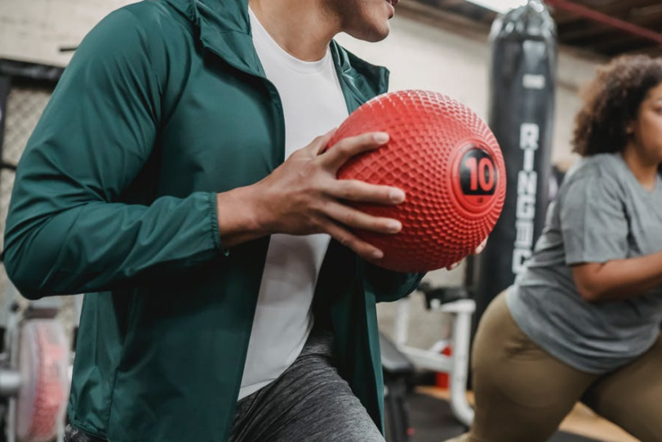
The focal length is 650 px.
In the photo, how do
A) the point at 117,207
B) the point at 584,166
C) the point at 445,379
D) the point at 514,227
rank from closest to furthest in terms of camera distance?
1. the point at 117,207
2. the point at 584,166
3. the point at 514,227
4. the point at 445,379

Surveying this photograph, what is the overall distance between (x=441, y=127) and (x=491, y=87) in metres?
4.36

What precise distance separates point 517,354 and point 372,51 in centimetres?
471

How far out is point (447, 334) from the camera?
6400mm

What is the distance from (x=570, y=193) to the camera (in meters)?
2.29

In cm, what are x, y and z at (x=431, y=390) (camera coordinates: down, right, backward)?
(157, 93, -605)

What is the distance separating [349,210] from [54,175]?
46cm

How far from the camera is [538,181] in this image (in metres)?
5.03

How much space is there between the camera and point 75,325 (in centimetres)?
396

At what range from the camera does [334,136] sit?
3.52ft

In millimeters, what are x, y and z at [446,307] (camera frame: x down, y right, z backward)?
(631, 847, -4739)

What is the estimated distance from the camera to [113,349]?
1177 mm

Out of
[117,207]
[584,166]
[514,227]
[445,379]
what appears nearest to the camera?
[117,207]

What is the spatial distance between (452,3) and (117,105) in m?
6.33

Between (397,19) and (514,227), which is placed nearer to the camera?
(514,227)

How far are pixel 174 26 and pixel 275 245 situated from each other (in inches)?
17.2

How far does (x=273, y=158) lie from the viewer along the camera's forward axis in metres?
1.19

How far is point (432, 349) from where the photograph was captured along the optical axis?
6191 mm

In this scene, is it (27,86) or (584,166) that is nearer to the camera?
(584,166)

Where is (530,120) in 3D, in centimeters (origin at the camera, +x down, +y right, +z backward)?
(-79, 156, -500)

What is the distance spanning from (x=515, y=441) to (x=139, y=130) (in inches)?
68.9

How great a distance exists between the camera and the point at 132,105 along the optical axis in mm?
1062

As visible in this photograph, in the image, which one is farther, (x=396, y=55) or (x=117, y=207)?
(x=396, y=55)
